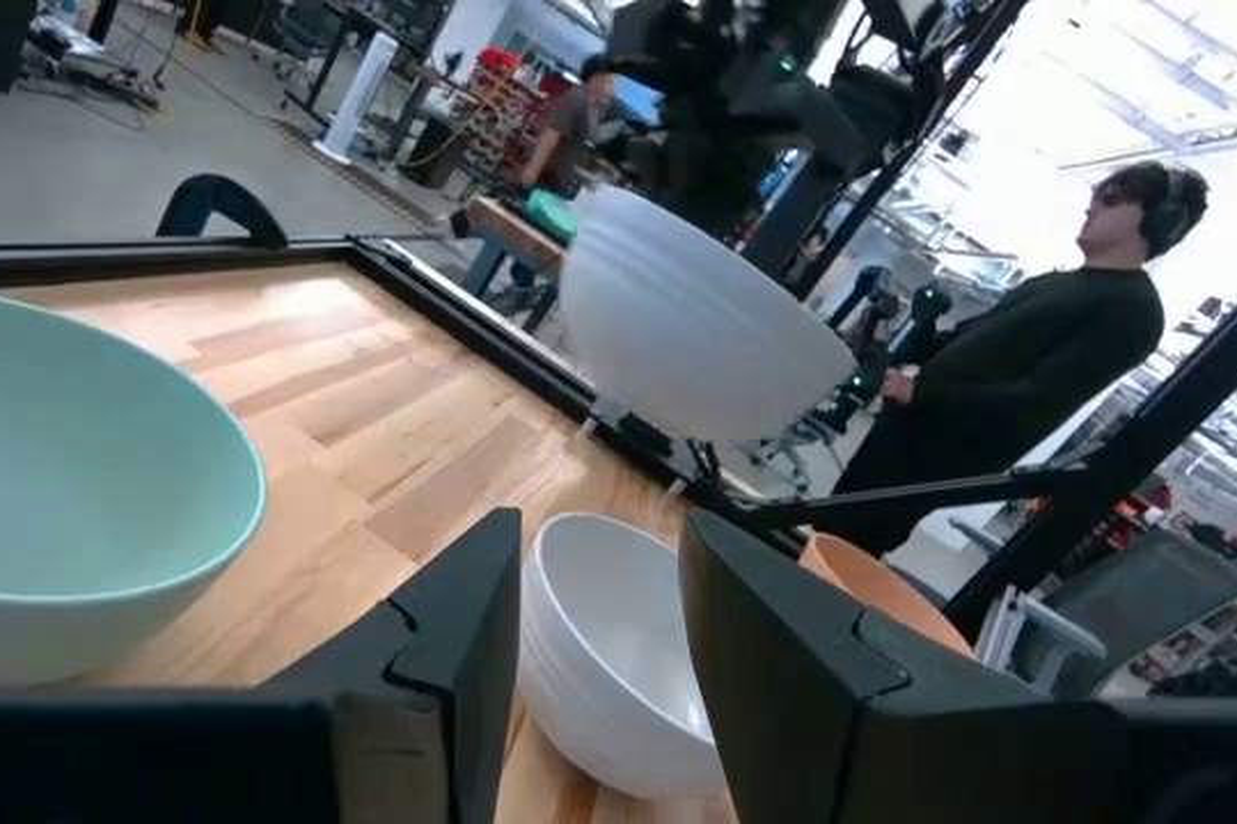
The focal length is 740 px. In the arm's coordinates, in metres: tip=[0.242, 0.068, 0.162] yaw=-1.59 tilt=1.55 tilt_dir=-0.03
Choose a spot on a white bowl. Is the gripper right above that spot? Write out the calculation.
White bowl: at (695, 339)
Where the gripper would land: below the image
Error right in the image ~ 0.053 m
Error up in the image ~ 0.193 m
Image right, in the arm's axes = (cos(yaw), sin(yaw)) = (cos(-1.59), sin(-1.59)) = (-0.019, -1.000)
Image up, in the arm's axes = (-sin(yaw), cos(yaw)) = (1.000, -0.019)
Move = error right * image right + error up * image up = 0.053 * (-0.019, -1.000) + 0.193 * (1.000, -0.019) = (0.192, -0.057) m
Target = tip + move = (0.242, 0.068) + (0.192, -0.057) = (0.434, 0.011) m
Length of the move = sqrt(0.192**2 + (-0.057)**2) = 0.200 m
Lined up (within 0.02 m)? 0.200 >= 0.02, so no
